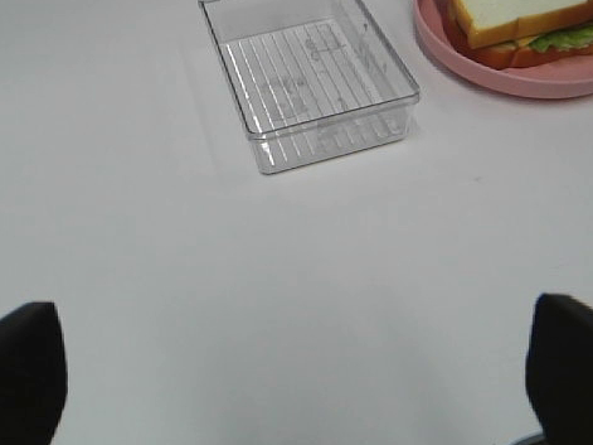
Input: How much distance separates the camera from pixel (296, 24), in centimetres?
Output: 58.4 cm
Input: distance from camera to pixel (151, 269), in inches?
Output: 16.8 in
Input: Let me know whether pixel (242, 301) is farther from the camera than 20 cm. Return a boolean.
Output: true
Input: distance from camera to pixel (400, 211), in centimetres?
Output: 44.8 cm
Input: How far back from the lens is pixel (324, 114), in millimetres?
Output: 511 mm
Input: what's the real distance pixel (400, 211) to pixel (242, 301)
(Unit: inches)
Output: 5.2 in
